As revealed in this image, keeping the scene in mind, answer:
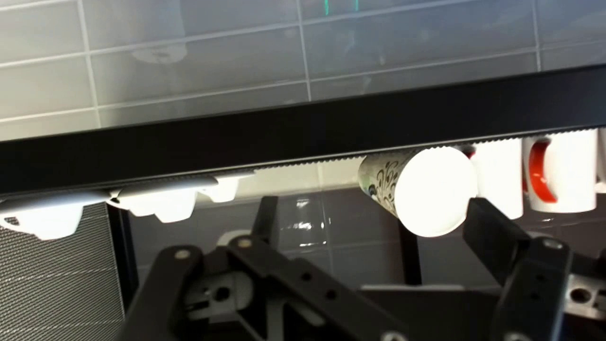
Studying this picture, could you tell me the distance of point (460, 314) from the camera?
0.283 ft

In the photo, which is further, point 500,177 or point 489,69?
point 489,69

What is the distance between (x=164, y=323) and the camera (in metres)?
0.08

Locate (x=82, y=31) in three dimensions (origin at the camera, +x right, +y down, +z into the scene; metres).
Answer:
(-0.408, -0.258, 0.636)

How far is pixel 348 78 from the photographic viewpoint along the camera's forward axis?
62.7 cm

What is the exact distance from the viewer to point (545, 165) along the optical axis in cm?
45.9

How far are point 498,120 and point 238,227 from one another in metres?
0.50

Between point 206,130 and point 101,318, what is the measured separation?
543mm

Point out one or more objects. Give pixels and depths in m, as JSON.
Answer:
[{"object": "cabinet", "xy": [303, 130], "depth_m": 0.284}, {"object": "white mug", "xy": [499, 173], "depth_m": 0.444}, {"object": "red-handled mug", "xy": [565, 174], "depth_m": 0.446}, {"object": "paper cup", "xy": [386, 182], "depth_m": 0.349}]

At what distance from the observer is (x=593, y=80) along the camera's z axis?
266 mm

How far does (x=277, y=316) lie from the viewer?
98mm

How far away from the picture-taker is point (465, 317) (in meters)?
0.09

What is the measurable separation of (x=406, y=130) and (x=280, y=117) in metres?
0.10

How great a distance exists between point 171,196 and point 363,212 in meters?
0.36

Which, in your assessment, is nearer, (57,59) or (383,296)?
(383,296)

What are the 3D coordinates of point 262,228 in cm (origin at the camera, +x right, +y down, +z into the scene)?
(-1.6, 2.1, 12.8)

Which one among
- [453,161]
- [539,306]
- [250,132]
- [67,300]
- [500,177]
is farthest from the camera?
[67,300]

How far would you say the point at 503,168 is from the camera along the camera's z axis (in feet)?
1.46
